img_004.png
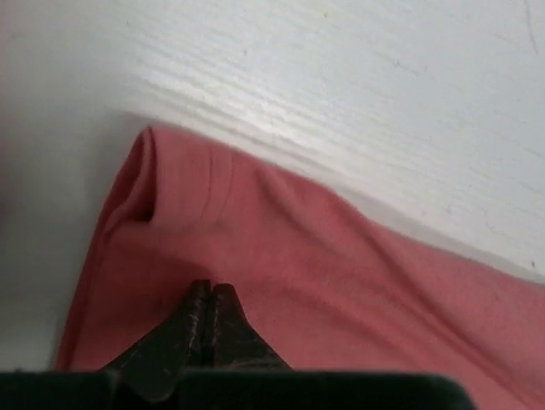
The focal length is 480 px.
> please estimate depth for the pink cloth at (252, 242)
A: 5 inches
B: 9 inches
A
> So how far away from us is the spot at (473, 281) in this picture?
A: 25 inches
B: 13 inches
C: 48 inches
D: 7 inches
D
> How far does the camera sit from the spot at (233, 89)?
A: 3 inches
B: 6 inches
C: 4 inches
B
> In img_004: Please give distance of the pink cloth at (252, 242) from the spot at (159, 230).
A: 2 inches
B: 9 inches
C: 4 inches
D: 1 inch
D
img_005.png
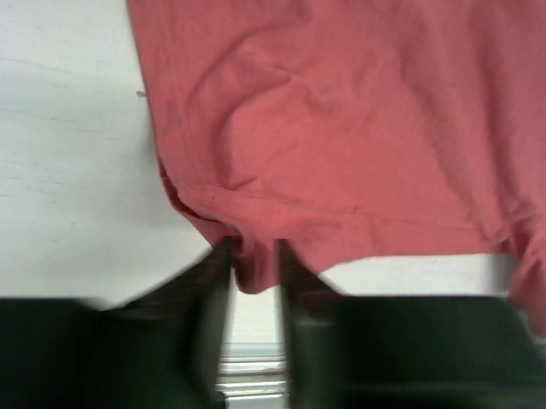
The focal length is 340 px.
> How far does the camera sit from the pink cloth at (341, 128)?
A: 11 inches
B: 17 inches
A
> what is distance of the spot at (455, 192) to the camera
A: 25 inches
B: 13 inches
B
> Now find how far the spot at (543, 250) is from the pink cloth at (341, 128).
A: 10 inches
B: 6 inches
A
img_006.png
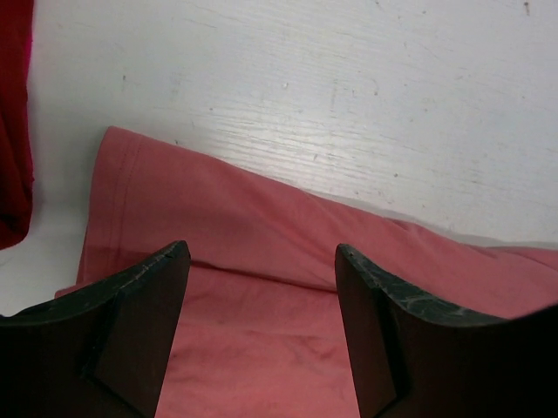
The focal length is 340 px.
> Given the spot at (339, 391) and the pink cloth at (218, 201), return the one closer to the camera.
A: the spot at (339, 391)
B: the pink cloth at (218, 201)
B
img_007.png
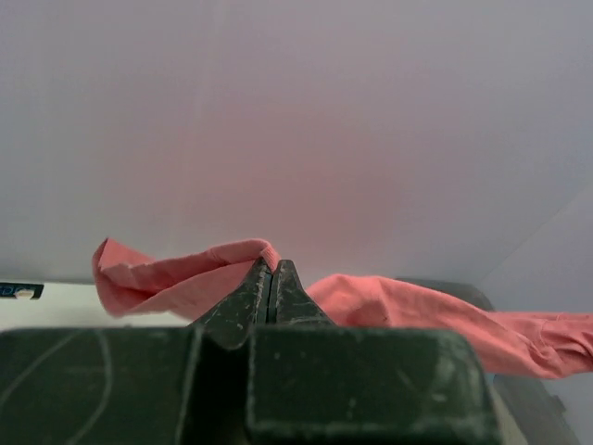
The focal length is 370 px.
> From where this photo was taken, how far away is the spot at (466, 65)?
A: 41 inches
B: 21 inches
B
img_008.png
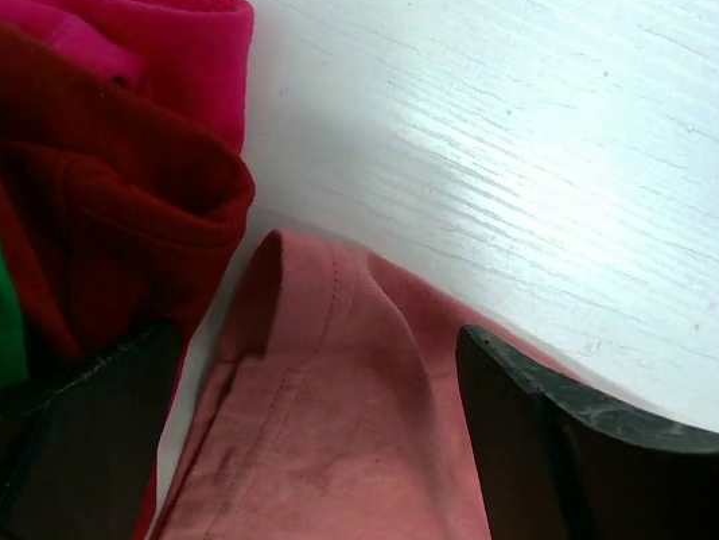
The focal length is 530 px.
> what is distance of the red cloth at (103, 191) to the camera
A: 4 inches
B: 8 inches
A
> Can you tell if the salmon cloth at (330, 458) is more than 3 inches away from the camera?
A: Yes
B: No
A
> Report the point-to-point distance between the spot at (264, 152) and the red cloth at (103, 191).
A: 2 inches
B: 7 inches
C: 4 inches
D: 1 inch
A
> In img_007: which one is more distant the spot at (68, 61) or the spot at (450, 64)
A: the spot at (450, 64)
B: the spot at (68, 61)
A
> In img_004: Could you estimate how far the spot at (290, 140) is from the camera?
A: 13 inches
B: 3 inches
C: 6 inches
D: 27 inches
C
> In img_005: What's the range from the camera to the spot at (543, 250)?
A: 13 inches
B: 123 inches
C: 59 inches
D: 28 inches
A
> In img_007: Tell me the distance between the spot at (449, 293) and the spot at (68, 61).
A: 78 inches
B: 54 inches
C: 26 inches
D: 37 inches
D
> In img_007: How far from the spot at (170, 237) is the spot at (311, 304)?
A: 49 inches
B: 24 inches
B
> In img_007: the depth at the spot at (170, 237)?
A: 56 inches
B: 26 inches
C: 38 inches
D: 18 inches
B
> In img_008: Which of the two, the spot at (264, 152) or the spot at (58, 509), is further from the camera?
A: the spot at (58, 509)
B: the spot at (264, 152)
B
